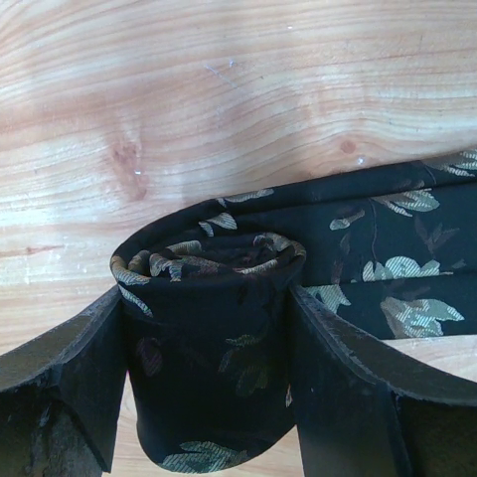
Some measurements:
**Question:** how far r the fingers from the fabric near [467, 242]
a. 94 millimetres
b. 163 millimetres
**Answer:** a.

